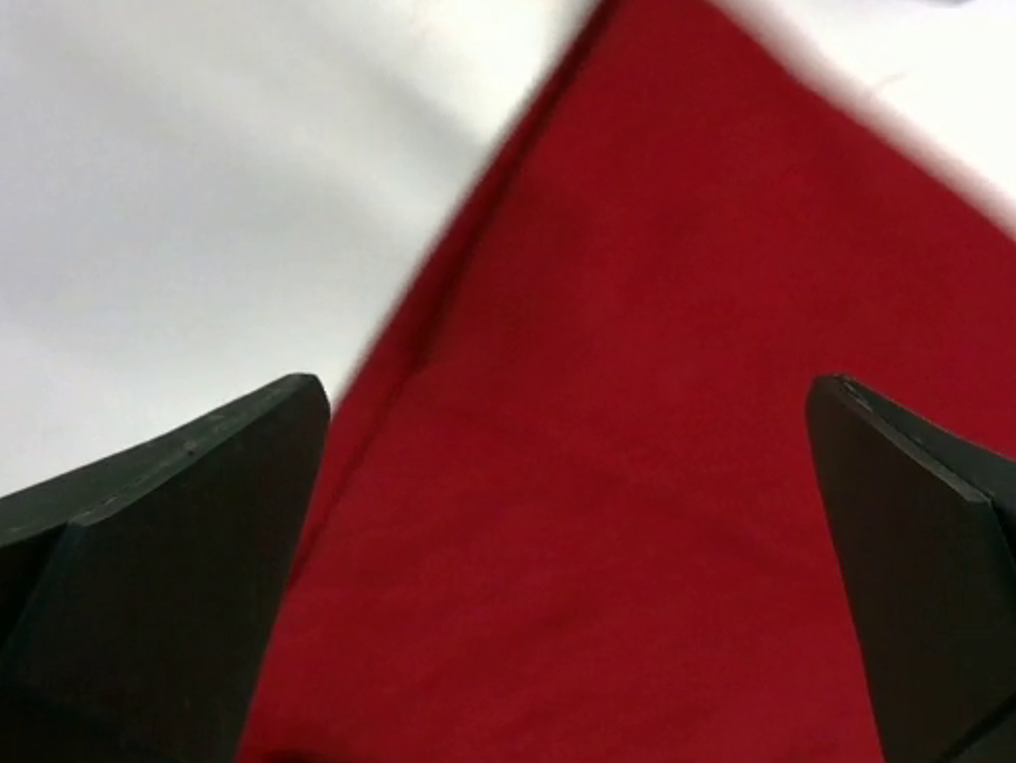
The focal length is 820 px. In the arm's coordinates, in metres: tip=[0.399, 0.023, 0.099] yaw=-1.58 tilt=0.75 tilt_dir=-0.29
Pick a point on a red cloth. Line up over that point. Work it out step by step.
Red cloth: pixel (570, 583)
Where the gripper would land: (495, 306)
Error right in the picture ≈ 0.022 m
Error up in the picture ≈ -0.092 m
Picture right, in the arm's axes = (cos(yaw), sin(yaw)) = (cos(-1.58), sin(-1.58)) = (-0.009, -1.000)
Picture up, in the arm's axes = (-sin(yaw), cos(yaw)) = (1.000, -0.009)
Move = error right × picture right + error up × picture up = 0.022 × (-0.009, -1.000) + (-0.092) × (1.000, -0.009) = (-0.092, -0.021) m
Goal = tip + move = (0.399, 0.023) + (-0.092, -0.021) = (0.307, 0.002) m
Length of the move = √((-0.092)² + (-0.021)²) = 0.094 m
Lined up already (within 0.02 m)? 0.094 ≥ 0.02, so no
